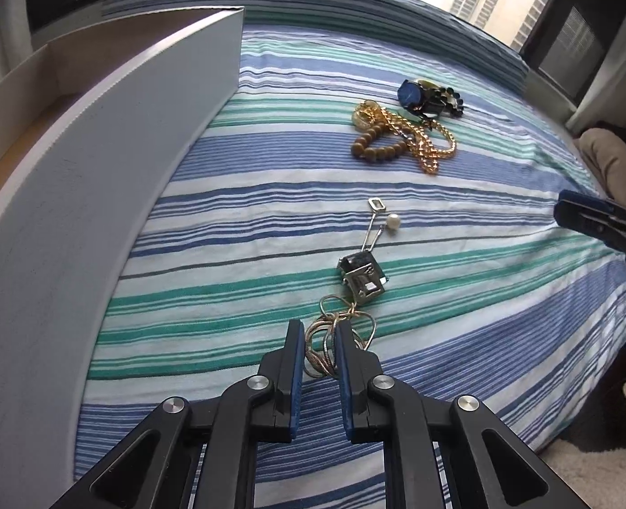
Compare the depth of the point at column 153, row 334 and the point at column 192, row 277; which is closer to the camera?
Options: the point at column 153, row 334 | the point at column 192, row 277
the point at column 153, row 334

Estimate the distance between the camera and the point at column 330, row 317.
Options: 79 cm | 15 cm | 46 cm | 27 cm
15 cm

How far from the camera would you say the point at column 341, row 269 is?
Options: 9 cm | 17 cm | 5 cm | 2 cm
17 cm

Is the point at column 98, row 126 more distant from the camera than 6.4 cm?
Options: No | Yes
Yes

